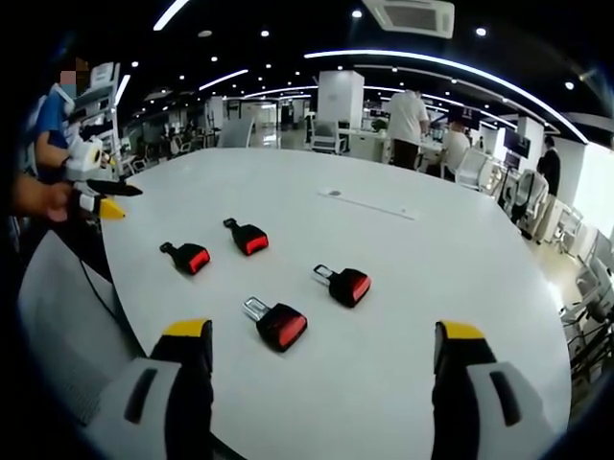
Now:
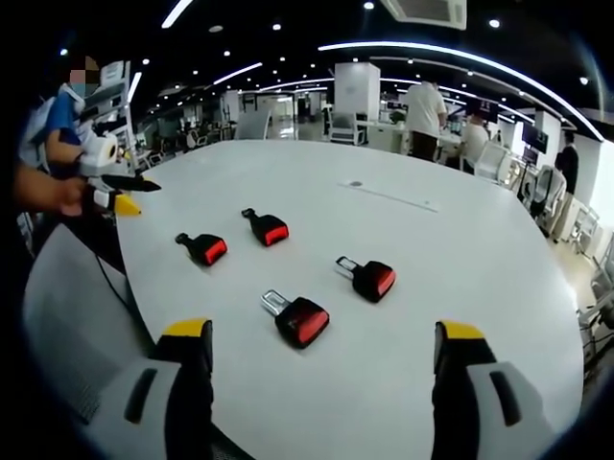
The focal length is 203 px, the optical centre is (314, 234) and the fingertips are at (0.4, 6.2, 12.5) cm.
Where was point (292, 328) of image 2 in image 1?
[272, 332]
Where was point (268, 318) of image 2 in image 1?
[249, 323]
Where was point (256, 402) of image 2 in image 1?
[241, 402]
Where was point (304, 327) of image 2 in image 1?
[284, 331]
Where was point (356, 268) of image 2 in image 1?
[332, 276]
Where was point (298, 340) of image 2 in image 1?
[279, 344]
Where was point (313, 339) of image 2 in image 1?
[292, 343]
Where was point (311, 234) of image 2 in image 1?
[291, 243]
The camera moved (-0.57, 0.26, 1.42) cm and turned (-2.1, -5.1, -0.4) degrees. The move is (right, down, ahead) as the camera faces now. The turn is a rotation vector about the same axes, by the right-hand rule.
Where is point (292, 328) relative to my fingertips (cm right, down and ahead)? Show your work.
In image 1: (272, 332)
Lens distortion: small
Without the rotation = (272, 332) rotated by (2.1, 5.1, 0.4) degrees = (290, 321)
Disparity in y = 321 - 328 = -7 px, too small to triangulate
Depth ~ 19.9 cm
Right of the camera ~ -2.4 cm
Down from the camera ~ 10.0 cm
Offset = (right, down, depth) - fingertips = (-2.4, 10.0, 19.9) - (0.4, 6.2, 12.5) = (-2.8, 3.8, 7.4) cm
Would the fingertips close on that exact spot? no
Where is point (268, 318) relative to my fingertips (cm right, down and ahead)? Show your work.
In image 1: (249, 323)
Lens distortion: small
Without the rotation = (249, 323) rotated by (2.1, 5.1, 0.4) degrees = (269, 312)
Disparity in y = 312 - 318 = -6 px, too small to triangulate
Depth ~ 23.5 cm
Right of the camera ~ -5.8 cm
Down from the camera ~ 10.6 cm
Offset = (right, down, depth) - fingertips = (-5.8, 10.6, 23.5) - (0.4, 6.2, 12.5) = (-6.2, 4.4, 11.0) cm
Would the fingertips close on that exact spot? no
